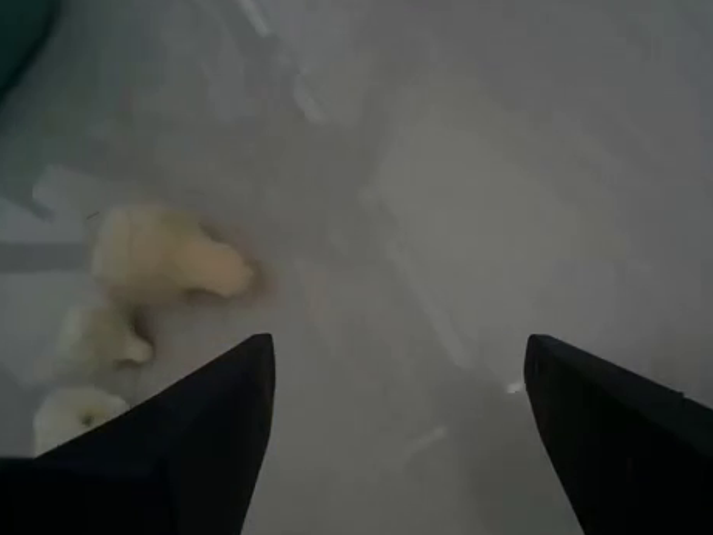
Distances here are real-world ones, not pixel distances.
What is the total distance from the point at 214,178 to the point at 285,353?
9.1cm

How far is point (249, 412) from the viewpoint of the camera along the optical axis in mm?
87

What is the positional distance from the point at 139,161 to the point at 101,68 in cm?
9.0

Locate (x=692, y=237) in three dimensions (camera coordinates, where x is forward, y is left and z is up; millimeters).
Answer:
(125, -84, 8)

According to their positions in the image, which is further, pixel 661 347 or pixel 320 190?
pixel 320 190

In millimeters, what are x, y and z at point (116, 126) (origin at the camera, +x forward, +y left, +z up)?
(281, 134, 79)

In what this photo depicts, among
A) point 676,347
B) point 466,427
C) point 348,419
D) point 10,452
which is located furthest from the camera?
point 10,452

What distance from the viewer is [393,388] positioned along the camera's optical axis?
15.9 centimetres

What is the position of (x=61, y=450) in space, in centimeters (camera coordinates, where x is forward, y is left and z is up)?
(6.0, 3.6, -2.2)

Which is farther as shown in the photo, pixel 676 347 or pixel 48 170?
pixel 48 170

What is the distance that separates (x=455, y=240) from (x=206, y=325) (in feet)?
0.36

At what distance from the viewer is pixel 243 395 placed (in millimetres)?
83

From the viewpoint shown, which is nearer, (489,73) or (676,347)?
(676,347)

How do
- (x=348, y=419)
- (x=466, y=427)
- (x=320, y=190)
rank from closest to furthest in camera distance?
1. (x=466, y=427)
2. (x=348, y=419)
3. (x=320, y=190)

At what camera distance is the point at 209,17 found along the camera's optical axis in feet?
0.84

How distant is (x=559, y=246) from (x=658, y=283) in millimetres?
26

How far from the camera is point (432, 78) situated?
17.7 centimetres

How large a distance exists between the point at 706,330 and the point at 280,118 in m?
0.17

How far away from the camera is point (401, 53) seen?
186 mm

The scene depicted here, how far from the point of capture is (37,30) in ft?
1.13

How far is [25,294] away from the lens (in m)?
0.29

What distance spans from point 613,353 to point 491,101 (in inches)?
3.40

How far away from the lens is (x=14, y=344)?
287 millimetres
